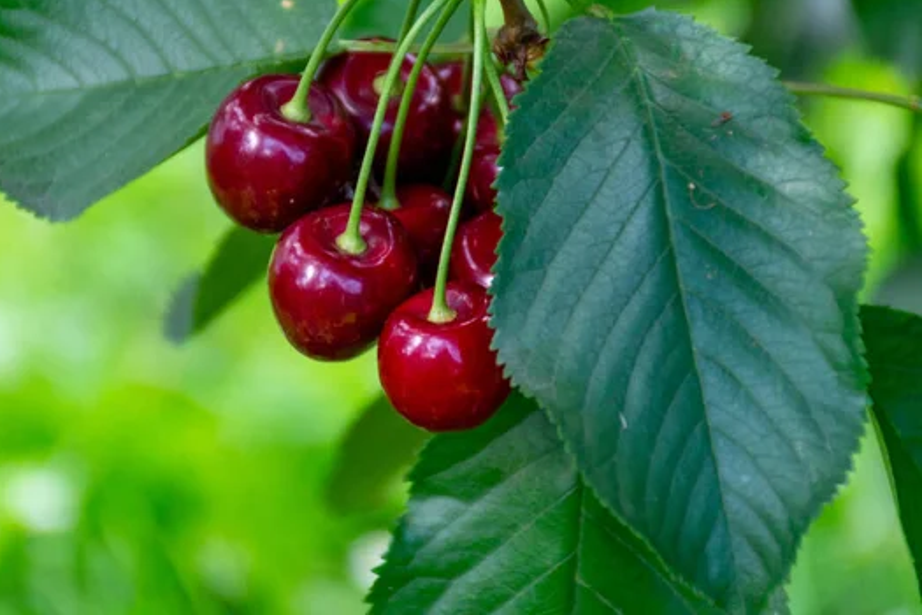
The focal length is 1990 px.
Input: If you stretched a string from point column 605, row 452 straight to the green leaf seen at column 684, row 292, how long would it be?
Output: About 25 millimetres apart.
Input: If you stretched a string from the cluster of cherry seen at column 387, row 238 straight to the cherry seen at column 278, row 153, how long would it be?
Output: About 22 millimetres apart.
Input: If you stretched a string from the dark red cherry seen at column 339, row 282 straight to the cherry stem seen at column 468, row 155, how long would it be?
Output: About 27 millimetres apart.
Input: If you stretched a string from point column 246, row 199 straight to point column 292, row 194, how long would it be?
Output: About 7 millimetres apart.
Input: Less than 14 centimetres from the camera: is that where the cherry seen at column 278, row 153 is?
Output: no
